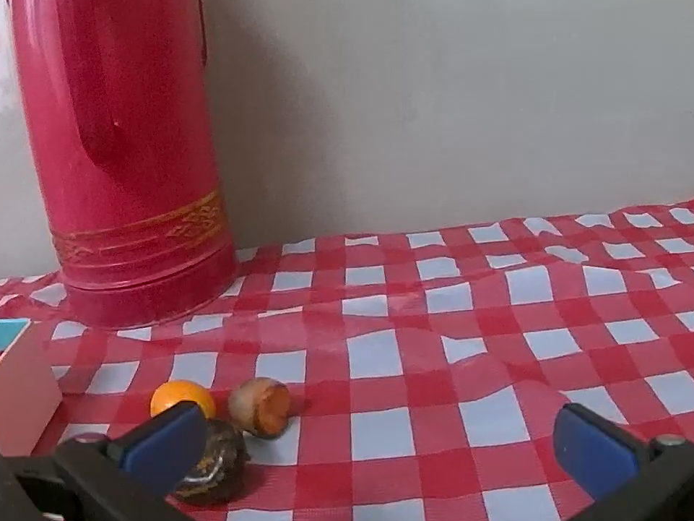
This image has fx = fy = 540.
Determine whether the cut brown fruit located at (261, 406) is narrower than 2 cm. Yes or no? No.
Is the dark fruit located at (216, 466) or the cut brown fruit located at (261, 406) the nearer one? The dark fruit is closer to the camera.
